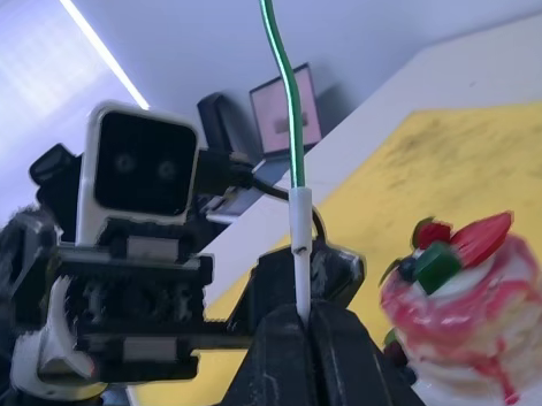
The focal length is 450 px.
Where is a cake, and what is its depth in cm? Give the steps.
Location: (468, 303)
Edge pixels: (422, 221), (520, 394)
Span in pixels = √((520 − 422)² + (394 − 221)²) = 199 px
Physical span ≈ 10.4 cm
Distance = focal length × physical span / span in pixels = 450 × 10.4 / 199 = 23.5 cm
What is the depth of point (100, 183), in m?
0.176
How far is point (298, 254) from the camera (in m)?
0.093
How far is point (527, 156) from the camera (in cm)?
39.3
